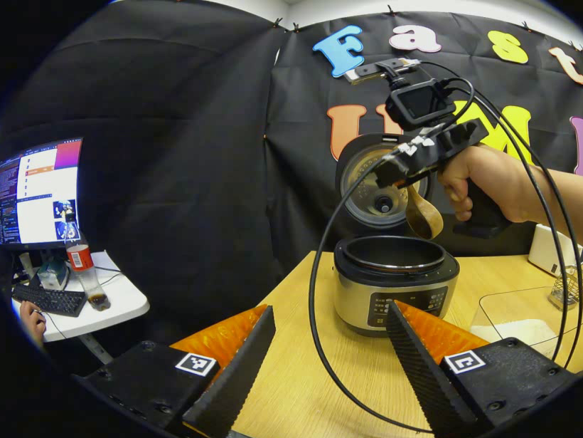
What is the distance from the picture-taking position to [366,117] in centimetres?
71.6

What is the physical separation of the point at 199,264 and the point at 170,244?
138mm

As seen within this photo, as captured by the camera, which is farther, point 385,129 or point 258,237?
point 258,237

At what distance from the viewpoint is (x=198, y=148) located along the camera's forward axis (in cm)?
74.4

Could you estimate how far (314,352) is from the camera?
0.988ft

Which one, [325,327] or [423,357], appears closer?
[423,357]

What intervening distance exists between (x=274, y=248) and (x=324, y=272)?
1.169 ft

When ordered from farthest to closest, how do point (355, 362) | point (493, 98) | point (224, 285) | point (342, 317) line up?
point (224, 285)
point (493, 98)
point (342, 317)
point (355, 362)

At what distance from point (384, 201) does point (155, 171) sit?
0.74 metres

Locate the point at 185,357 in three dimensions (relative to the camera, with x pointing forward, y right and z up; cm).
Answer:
(7.5, -5.1, -6.8)

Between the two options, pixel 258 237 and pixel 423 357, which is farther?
pixel 258 237

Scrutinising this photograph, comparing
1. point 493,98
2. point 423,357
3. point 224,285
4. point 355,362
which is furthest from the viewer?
point 224,285

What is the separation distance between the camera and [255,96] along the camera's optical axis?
32.74 inches

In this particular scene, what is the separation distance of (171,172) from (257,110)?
1.488 feet

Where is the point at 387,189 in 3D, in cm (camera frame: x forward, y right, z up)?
(44.5, 20.2, 7.1)

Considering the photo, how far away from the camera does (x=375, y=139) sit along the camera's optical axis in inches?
15.12

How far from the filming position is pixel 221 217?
82.4 cm

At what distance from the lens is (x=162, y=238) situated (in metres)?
0.72

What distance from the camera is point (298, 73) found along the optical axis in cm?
82.4

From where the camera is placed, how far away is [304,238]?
0.90 metres

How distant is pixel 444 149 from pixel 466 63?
2.626ft

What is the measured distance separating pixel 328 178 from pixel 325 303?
0.51m

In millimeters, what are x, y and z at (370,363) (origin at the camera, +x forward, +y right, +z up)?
(257, 104, -247)
